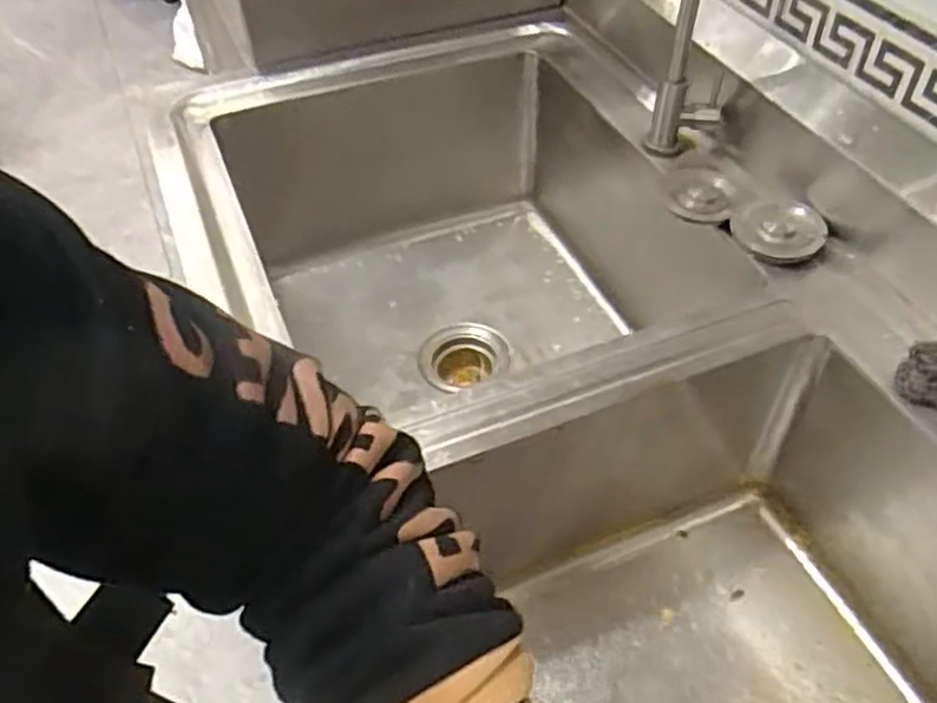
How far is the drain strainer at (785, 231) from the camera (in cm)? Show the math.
Edge pixels: (730, 231), (829, 231)
Actual size ≈ 9.1 cm
Size in pixels = 829 − 730 = 99 px
Focal length ≈ 800 px
Distance = focal length × actual size / size in pixels = 800 × 9.1 / 99 = 73.5 cm
